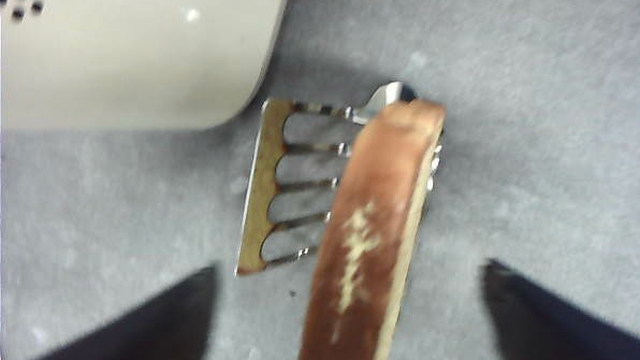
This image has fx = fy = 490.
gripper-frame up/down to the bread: up 18 millimetres
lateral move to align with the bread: right 3 millimetres
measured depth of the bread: 106 millimetres
